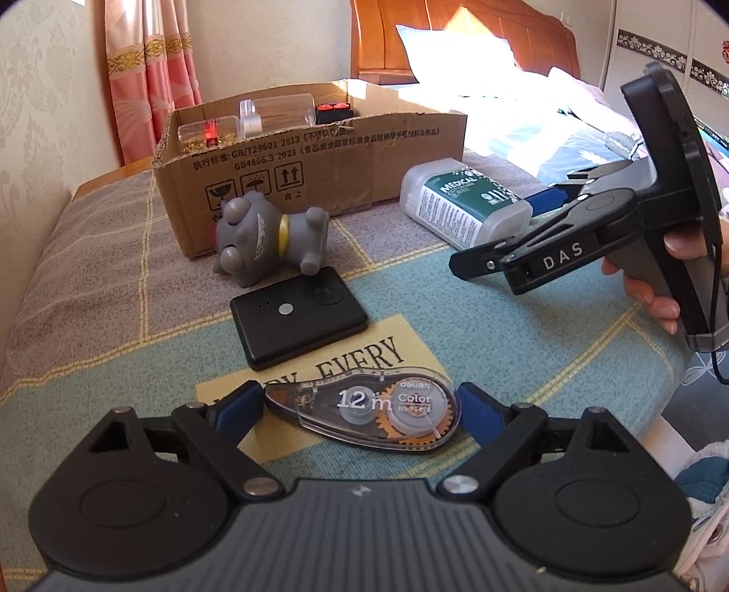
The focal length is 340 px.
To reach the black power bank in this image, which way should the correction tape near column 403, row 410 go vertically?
Up.
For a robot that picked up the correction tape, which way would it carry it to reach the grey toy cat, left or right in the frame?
Left.
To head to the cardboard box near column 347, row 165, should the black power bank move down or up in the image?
Up.
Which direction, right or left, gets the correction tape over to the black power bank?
Left.
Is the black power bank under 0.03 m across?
No.
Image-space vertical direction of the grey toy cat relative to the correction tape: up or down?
Up.
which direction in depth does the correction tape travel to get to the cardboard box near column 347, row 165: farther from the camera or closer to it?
Farther.
